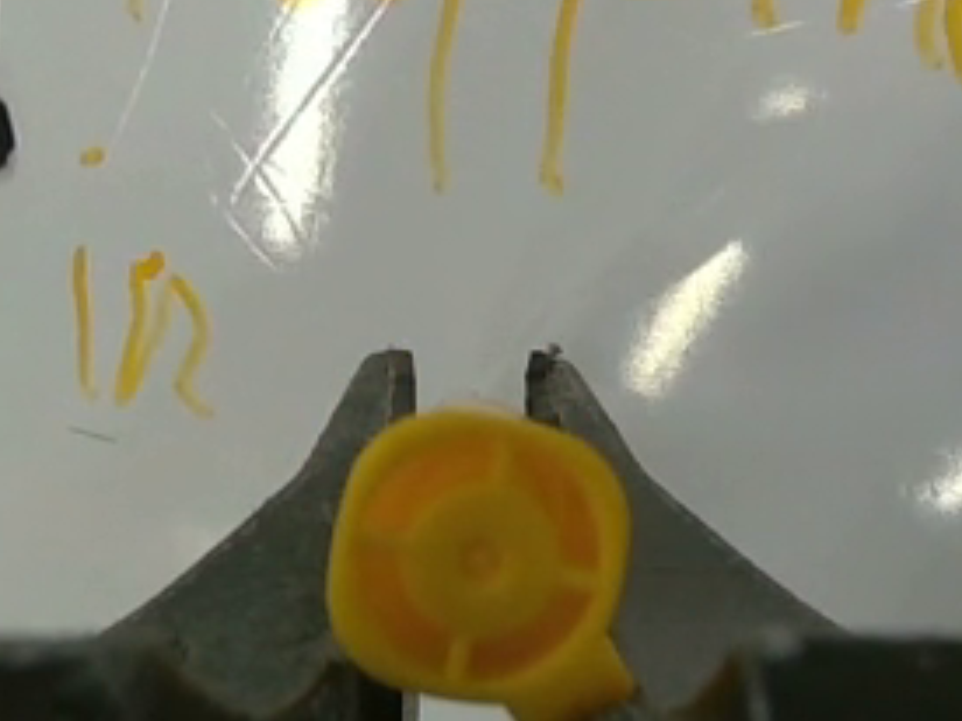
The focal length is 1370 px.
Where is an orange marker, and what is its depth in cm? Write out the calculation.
Position in the image: (481, 558)
Endpoints: (327, 579), (624, 579)
Apparent size = 624 − 327 = 297 px
True size ≈ 1.7 cm
Distance from the camera = focal length × true size ÷ apparent size = 1370 × 1.7 ÷ 297 = 7.8 cm
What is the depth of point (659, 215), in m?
0.215
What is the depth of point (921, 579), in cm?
20.7
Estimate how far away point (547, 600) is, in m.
0.078
